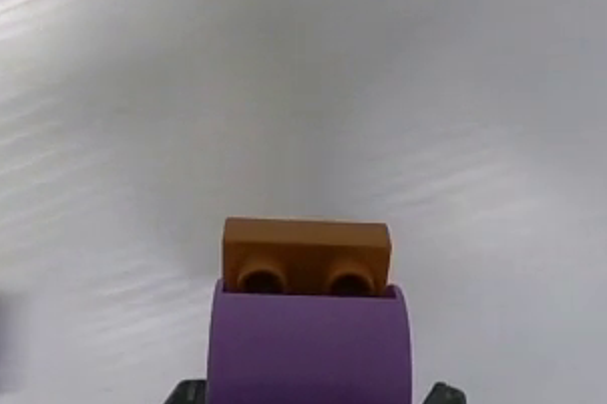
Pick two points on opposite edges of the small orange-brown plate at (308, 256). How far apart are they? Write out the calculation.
Real span ≈ 3.1 cm
Edges: (221, 254), (388, 260)
Apparent span = √((388 − 221)² + (260 − 254)²) = 167 px
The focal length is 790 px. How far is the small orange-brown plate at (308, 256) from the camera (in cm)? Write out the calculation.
Depth = focal length × real span / apparent span = 790 × 3.1 / 167 = 14.7 cm
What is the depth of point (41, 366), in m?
0.220
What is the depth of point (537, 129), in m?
0.216
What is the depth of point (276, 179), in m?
0.208
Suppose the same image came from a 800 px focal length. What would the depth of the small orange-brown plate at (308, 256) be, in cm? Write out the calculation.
Depth = focal length × real span / apparent span = 800 × 3.1 / 167 = 14.9 cm
